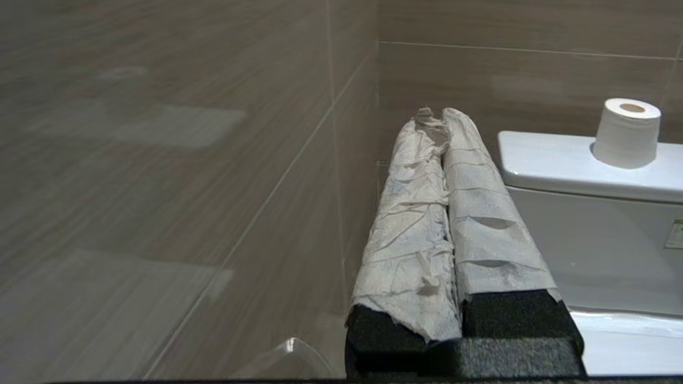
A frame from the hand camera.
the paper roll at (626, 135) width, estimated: 9.7 centimeters
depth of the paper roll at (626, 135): 72.0 centimeters
